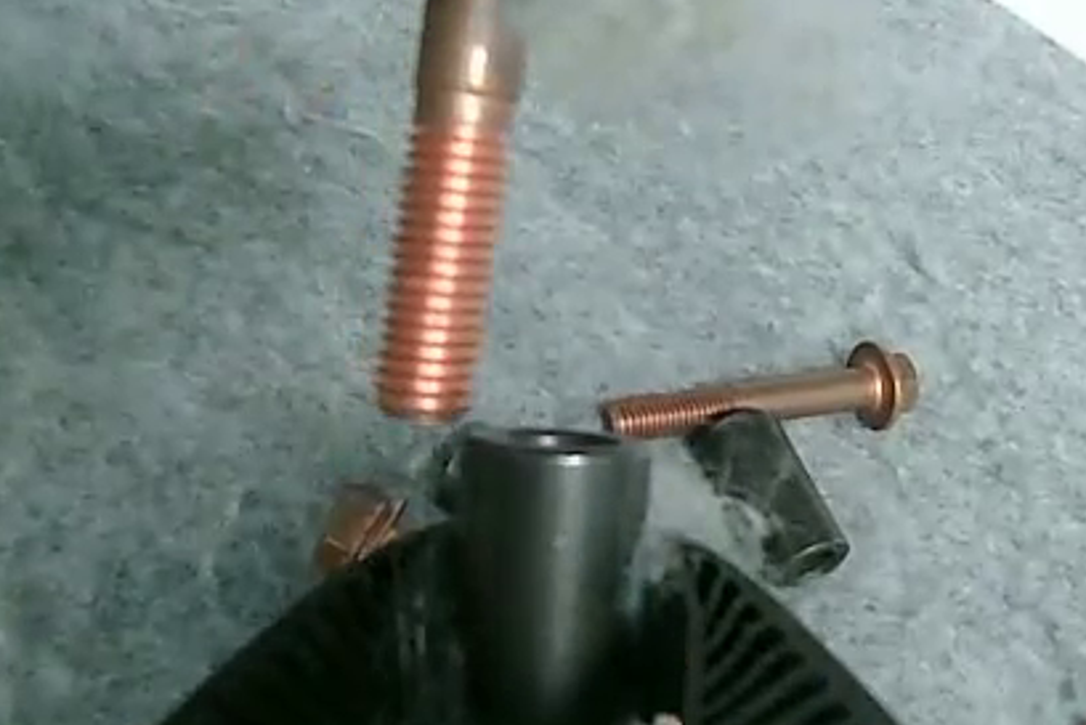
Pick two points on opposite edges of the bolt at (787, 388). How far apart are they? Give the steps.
True size: about 6.7 cm
Edge pixels: (619, 395), (916, 384)
Size in pixels = sqrt((916 - 619)^2 + (395 - 384)^2) = 297 px
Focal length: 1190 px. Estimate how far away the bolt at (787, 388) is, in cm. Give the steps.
Depth = focal length * true size / size in pixels = 1190 * 6.7 / 297 = 26.8 cm
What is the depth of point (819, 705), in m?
0.098
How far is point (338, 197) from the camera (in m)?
0.270
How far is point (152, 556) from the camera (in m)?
0.201
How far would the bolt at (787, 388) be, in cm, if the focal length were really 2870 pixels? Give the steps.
Depth = focal length * true size / size in pixels = 2870 * 6.7 / 297 = 64.7 cm
